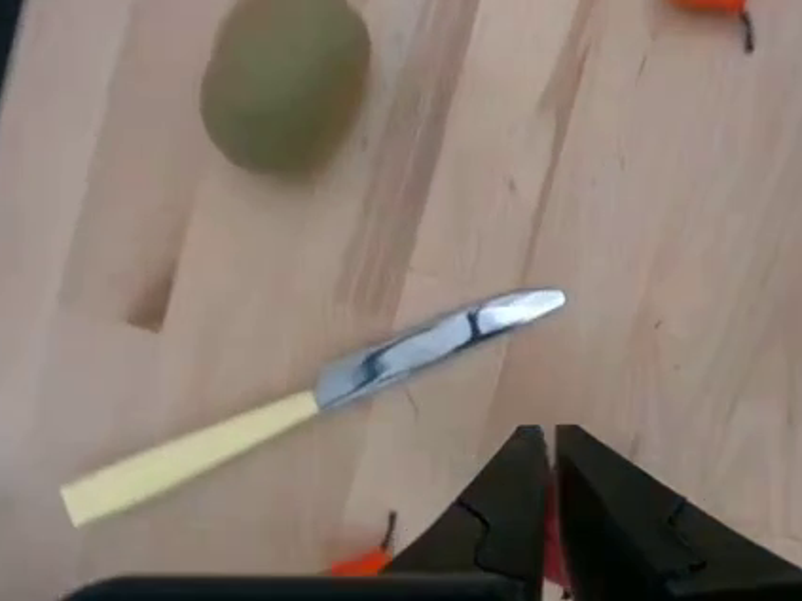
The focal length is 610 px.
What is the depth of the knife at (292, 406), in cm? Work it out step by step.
Real size ~ 21.4 cm
Edge pixels: (66, 510), (549, 290)
Size in the image = sqrt((549 - 66)**2 + (510 - 290)**2) = 531 px
Depth = focal length * real size / size in the image = 610 * 21.4 / 531 = 24.6 cm
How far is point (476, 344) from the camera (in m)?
0.250
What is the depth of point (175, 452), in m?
0.247
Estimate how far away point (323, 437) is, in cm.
25.3
